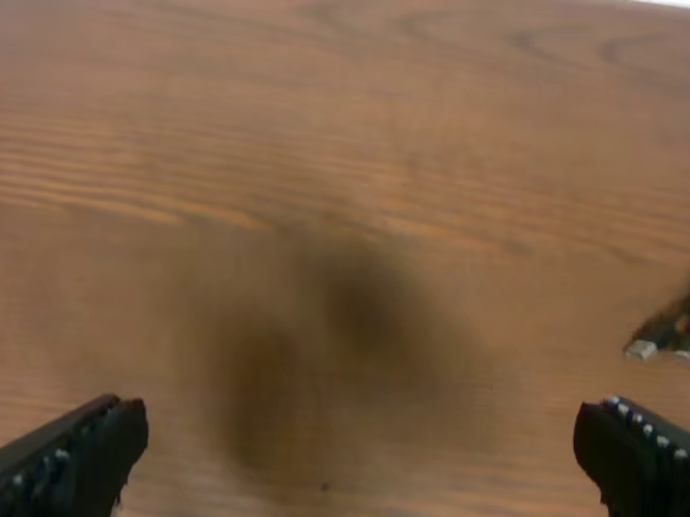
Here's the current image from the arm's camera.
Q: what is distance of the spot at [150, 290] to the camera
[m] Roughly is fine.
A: approx. 0.29 m
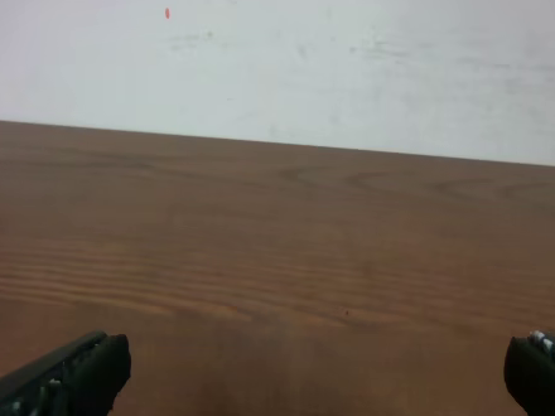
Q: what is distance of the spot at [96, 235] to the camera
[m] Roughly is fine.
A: approx. 0.41 m
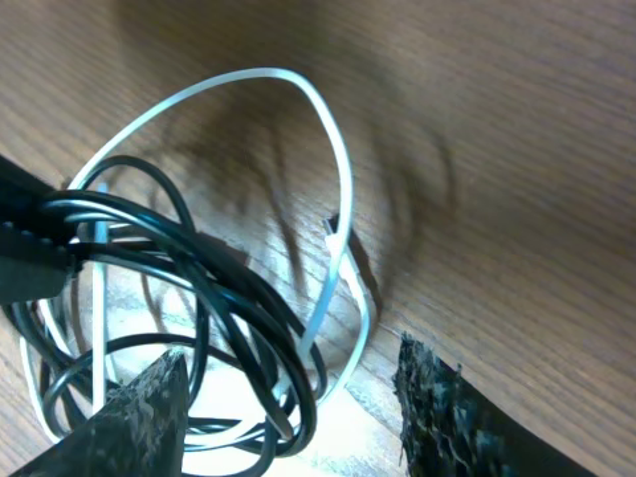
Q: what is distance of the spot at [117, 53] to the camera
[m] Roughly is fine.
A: approx. 0.19 m
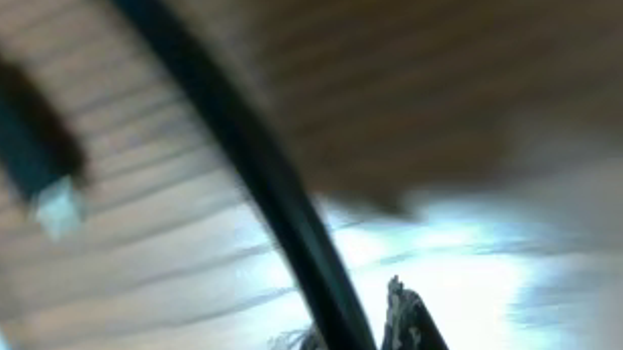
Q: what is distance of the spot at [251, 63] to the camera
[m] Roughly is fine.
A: approx. 0.12 m
